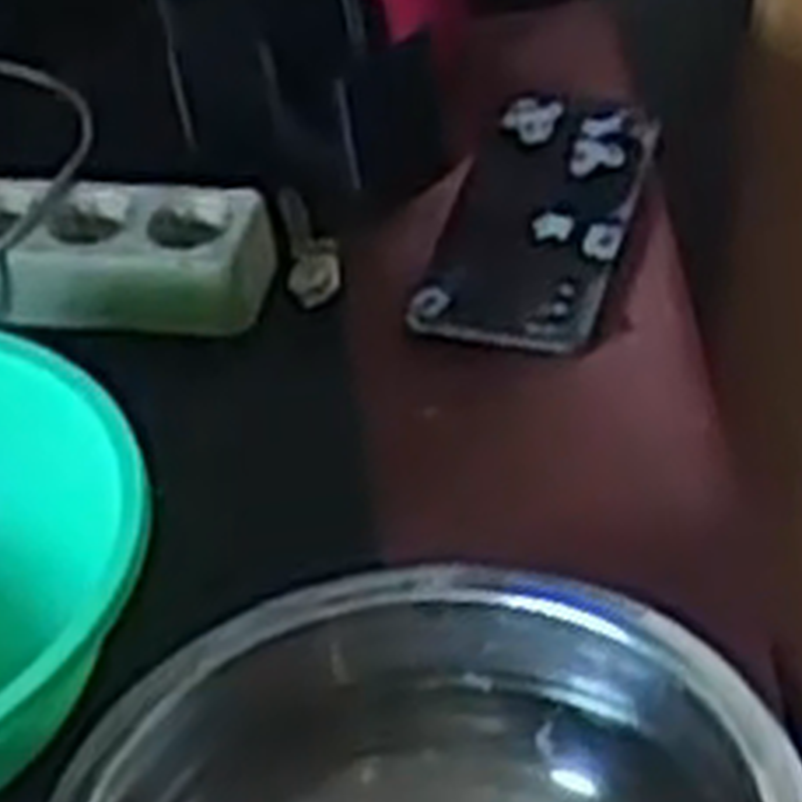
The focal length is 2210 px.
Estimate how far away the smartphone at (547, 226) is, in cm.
96.7
